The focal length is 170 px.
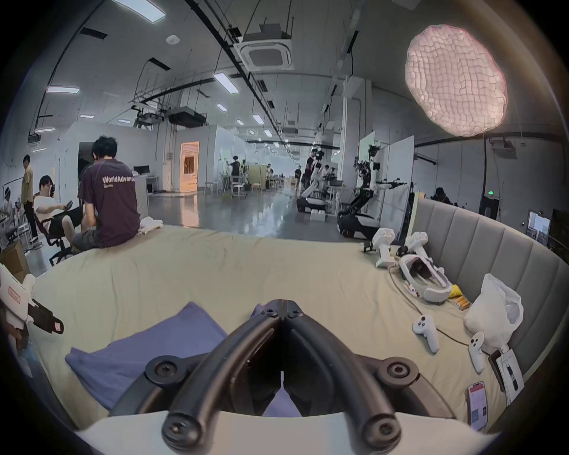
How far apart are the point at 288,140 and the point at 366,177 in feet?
17.959

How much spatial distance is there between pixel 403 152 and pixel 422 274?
2.532m

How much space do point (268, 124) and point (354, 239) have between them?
21.693 feet

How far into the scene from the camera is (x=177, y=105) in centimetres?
479.8

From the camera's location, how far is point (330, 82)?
443.2 cm

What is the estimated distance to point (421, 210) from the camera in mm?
821

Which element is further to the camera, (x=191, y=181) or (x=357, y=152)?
(x=191, y=181)

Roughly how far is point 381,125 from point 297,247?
7283 mm

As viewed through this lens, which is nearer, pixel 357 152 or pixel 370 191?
pixel 370 191

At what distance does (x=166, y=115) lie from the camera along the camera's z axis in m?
4.470

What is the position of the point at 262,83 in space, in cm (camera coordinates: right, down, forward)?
(-86.2, -555.1, 486.8)

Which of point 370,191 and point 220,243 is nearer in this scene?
point 220,243

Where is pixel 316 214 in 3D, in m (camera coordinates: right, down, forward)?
(0.662, -0.275, 3.457)

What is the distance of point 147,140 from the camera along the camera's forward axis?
16.084 feet

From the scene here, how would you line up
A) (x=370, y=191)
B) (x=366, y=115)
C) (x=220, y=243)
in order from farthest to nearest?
1. (x=366, y=115)
2. (x=370, y=191)
3. (x=220, y=243)

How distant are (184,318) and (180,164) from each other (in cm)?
782.1

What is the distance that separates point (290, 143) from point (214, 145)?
125.57 inches

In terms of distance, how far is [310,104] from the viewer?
6.078m

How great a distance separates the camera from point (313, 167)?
152.62 inches

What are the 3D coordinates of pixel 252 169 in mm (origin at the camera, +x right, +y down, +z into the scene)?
(-1303, -2390, 6531)

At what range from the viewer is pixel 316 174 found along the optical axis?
147.40 inches

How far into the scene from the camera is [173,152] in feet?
19.548

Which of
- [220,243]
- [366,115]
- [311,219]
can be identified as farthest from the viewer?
[366,115]
